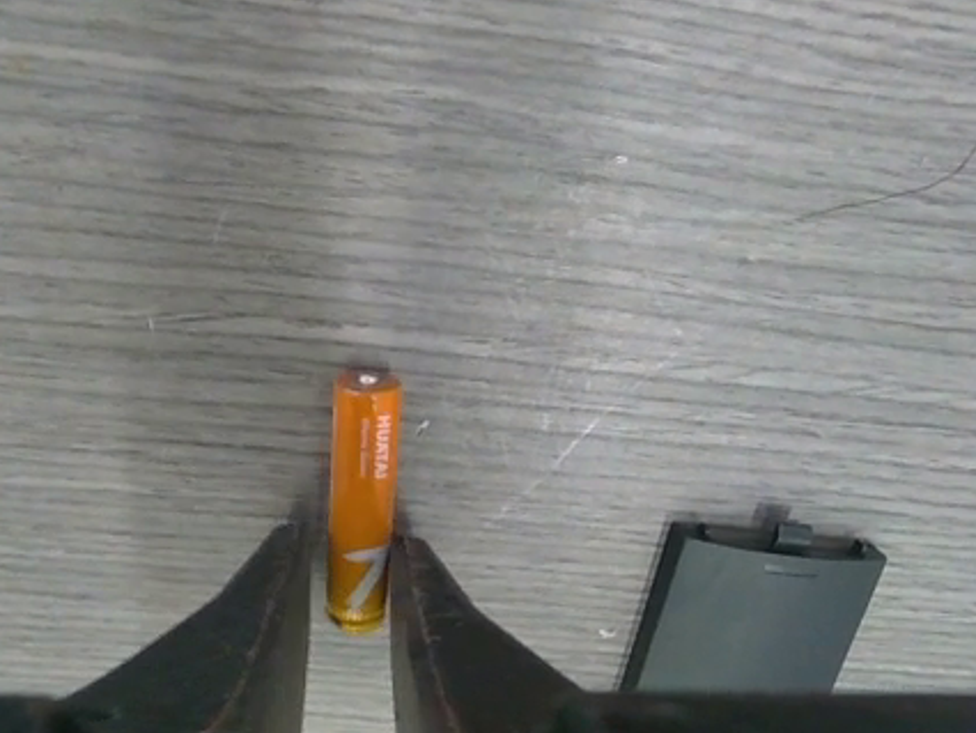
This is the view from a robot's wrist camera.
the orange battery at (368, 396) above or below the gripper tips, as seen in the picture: Above.
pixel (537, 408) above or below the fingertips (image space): Above.
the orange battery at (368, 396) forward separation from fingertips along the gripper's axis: 10 mm.
